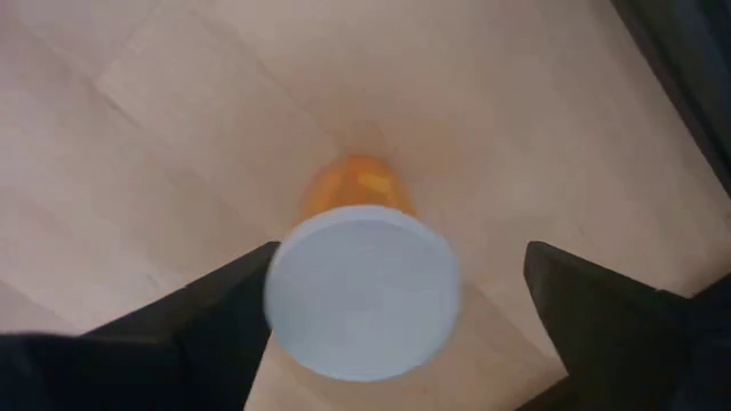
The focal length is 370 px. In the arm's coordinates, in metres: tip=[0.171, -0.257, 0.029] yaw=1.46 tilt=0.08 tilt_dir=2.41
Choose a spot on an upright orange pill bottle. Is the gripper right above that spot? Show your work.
Upright orange pill bottle: pixel (364, 284)
Spot straight below the gripper: (399, 266)
Gap right in the picture ≈ -0.012 m
Gap up in the picture ≈ 0.009 m (measured parallel to the ground, though from here the point appears below the landing spot)
Picture right, in the arm's axes = (cos(yaw), sin(yaw)) = (cos(1.46), sin(1.46)) = (0.111, 0.994)
Picture up, in the arm's axes = (-sin(yaw), cos(yaw)) = (-0.994, 0.111)
Move = gap right * picture right + gap up * picture up = -0.012 * (0.111, 0.994) + 0.009 * (-0.994, 0.111) = (-0.010, -0.011) m
New position = tip + move = (0.171, -0.257) + (-0.010, -0.011) = (0.161, -0.268) m
Length of the move = sqrt((-0.010)^2 + (-0.011)^2) = 0.015 m
Lined up (within 0.02 m)? 0.015 < 0.02, so yes
